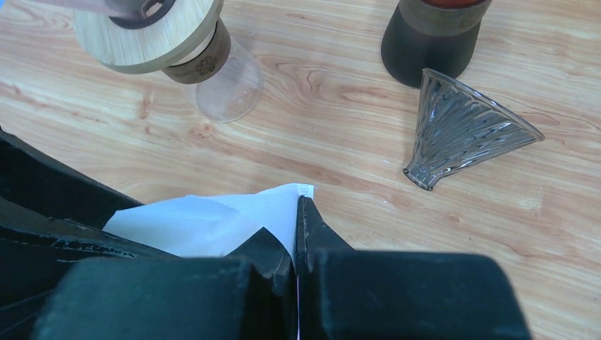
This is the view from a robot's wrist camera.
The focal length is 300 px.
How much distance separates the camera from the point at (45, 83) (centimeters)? 41.4 centimeters.
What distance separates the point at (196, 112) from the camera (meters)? 0.359 meters.
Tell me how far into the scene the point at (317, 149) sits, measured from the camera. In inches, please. 12.6 inches.
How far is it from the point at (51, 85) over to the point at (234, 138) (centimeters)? 28.6 centimeters.
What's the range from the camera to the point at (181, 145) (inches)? 13.9 inches.
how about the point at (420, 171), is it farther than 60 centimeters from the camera No.
